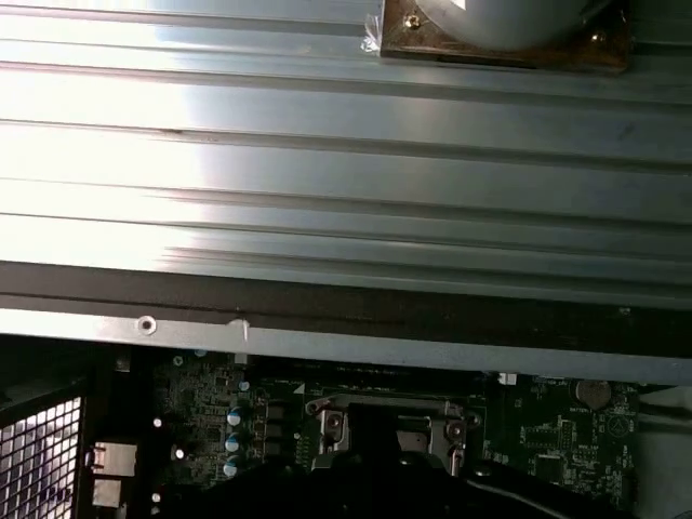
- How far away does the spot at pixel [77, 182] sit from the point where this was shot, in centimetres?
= 29.2
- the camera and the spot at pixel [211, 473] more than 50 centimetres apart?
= No.
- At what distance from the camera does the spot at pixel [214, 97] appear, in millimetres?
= 287
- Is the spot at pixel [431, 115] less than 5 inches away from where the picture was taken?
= No.
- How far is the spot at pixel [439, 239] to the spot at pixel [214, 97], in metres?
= 0.178
